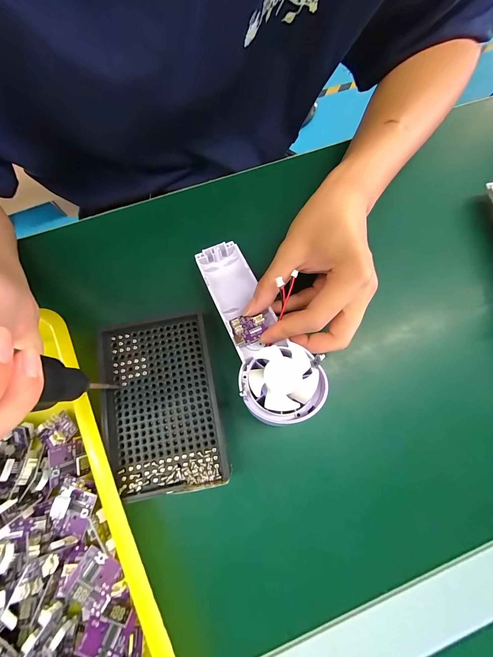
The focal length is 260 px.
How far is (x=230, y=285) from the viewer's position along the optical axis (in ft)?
0.822

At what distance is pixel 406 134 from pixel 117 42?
0.240m

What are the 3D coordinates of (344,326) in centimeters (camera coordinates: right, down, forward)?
(7.6, -0.1, 20.1)

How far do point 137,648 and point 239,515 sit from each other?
1.000ft

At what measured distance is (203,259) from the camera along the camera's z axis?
0.828 ft

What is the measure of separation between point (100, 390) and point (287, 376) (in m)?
0.148

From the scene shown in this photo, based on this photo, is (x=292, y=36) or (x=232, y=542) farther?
(x=232, y=542)

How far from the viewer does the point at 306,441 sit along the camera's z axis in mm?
470

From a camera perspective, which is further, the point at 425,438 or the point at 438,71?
the point at 425,438

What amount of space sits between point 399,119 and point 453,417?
0.310 m

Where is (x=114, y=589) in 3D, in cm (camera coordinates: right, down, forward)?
(-8.9, 17.7, 17.7)

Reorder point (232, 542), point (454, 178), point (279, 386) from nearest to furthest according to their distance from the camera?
point (279, 386)
point (232, 542)
point (454, 178)

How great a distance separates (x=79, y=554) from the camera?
7.27 inches

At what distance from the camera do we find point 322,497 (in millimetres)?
396

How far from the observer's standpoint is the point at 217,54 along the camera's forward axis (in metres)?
0.216

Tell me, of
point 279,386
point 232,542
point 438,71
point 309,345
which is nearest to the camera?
point 279,386

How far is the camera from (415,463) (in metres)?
0.318

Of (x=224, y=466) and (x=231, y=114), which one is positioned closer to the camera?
(x=224, y=466)

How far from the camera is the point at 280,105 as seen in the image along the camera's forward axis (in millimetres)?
276

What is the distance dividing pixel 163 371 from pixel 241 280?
0.109 m

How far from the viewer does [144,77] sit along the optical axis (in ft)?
0.678

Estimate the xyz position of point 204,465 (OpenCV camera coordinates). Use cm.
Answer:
(-3.2, 10.6, 20.2)

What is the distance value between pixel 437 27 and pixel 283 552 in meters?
0.638
